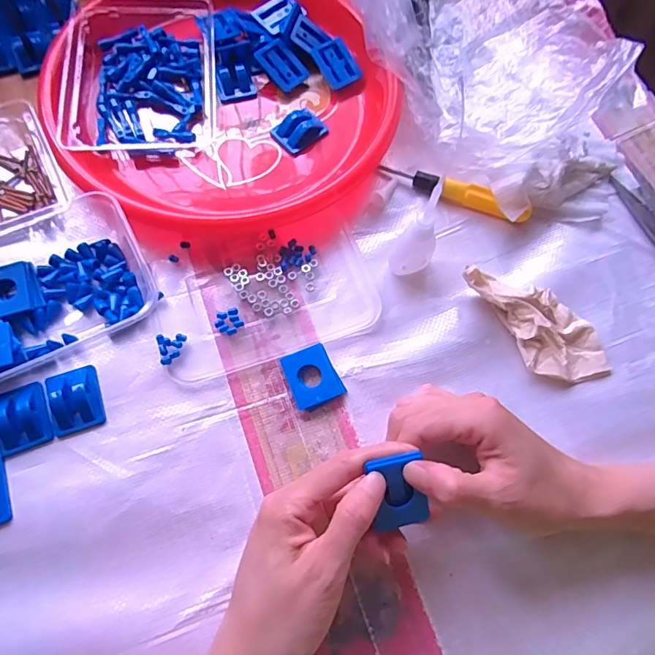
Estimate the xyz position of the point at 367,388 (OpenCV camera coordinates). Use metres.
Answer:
(0.029, 0.045, 0.354)

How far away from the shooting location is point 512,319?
366mm

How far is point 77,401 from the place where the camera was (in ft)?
1.08

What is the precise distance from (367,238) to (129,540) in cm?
28.0

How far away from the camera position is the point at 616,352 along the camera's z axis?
0.37 metres

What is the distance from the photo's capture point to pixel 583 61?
39.2 centimetres

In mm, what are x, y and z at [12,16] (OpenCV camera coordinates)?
(-287, -284, 438)

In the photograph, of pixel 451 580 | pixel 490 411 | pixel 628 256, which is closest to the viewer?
pixel 490 411

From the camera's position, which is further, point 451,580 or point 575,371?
point 575,371

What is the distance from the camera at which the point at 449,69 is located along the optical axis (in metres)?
0.43

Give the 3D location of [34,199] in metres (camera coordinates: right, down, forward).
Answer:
(-0.244, -0.106, 0.399)

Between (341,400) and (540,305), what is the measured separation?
0.546 feet

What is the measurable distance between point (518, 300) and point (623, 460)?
0.14m

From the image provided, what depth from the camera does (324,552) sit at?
24.5 cm

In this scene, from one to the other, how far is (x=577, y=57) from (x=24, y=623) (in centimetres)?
56.3

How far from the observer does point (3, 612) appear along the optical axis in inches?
11.31

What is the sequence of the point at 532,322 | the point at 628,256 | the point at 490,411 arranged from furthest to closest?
the point at 628,256 → the point at 532,322 → the point at 490,411

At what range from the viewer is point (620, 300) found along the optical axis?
1.281ft

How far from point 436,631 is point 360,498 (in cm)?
11.6

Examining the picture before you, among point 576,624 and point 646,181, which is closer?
point 576,624

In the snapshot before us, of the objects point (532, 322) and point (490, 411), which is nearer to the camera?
point (490, 411)

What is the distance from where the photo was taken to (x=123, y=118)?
424 millimetres

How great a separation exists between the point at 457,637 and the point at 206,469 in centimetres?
19.0
